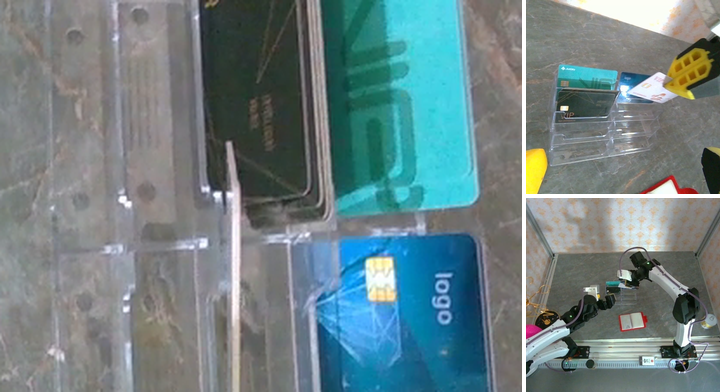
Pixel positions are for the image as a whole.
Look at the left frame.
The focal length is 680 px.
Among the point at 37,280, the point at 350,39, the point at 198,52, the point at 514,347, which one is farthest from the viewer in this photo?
the point at 514,347

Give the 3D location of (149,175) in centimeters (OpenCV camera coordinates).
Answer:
(-4.1, -0.7, 25.1)

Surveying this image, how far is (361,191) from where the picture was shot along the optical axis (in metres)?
0.173

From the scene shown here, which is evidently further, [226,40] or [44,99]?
[44,99]

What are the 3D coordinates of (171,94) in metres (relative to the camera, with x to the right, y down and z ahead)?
(-0.034, -0.038, 0.255)

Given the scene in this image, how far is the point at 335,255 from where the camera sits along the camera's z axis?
0.178 m

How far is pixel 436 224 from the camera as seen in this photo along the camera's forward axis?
26.8cm

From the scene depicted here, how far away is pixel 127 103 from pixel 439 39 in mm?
131

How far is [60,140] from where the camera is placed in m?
0.248

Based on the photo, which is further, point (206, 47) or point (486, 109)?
point (486, 109)

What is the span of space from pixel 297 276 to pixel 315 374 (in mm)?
26

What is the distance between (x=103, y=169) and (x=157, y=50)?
0.049 m

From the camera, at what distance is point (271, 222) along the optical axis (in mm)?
182

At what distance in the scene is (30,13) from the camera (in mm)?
251

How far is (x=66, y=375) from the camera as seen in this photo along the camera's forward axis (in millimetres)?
242

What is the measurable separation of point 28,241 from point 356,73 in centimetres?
13.8

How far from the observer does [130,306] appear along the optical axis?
0.808 feet

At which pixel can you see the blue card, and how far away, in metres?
[408,368], 0.163 metres
